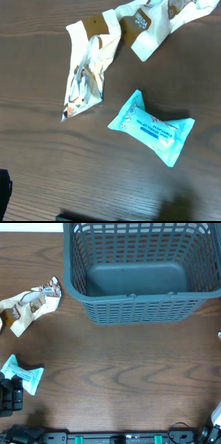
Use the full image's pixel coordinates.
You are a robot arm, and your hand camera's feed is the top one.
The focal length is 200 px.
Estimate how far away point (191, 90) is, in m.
0.36
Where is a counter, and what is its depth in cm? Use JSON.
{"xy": [29, 178], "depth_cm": 41.5}
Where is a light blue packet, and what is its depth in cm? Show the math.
Pixel: (153, 128)
Edges: (123, 105), (183, 144)
Apparent size = sqrt((183 - 123)**2 + (144 - 105)**2) = 72 px
True size ~ 11.9 cm
Depth = focal length * true size / apparent size = 200 * 11.9 / 72 = 33.1 cm
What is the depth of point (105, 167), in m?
0.37
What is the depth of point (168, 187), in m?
0.33
